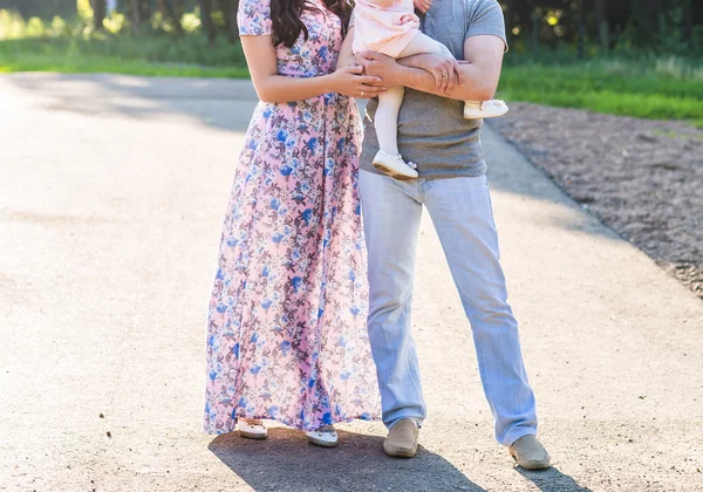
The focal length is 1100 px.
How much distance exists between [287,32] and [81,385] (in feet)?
6.08

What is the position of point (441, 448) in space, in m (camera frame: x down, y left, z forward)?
(0.78, -0.34, 4.22)

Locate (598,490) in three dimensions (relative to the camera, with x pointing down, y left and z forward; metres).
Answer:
(0.85, -0.85, 3.81)

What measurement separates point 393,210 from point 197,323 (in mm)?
2146

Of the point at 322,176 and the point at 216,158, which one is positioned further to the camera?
the point at 216,158

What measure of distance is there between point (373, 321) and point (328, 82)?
905 mm

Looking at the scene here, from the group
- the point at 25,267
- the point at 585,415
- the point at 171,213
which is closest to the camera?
the point at 585,415

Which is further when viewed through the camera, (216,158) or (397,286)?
(216,158)

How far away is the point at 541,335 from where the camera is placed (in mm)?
5723

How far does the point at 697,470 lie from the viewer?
4000 mm

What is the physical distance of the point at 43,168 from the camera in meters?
9.44

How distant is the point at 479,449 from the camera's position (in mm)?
4199

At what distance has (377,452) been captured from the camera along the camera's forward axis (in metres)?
4.15

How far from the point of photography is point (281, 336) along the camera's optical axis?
4.24 metres

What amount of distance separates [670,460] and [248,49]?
86.0 inches

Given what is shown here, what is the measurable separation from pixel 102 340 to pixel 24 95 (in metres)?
8.89

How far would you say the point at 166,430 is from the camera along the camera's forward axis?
14.2ft

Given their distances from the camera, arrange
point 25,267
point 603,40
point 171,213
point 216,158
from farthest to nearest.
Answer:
1. point 603,40
2. point 216,158
3. point 171,213
4. point 25,267

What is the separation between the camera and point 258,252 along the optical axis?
4195 millimetres

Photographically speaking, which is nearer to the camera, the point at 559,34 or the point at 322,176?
the point at 322,176

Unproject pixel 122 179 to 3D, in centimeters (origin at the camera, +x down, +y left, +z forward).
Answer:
(-55, 191, 916)

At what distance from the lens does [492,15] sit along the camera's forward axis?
3811 mm

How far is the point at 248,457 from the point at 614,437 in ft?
4.74
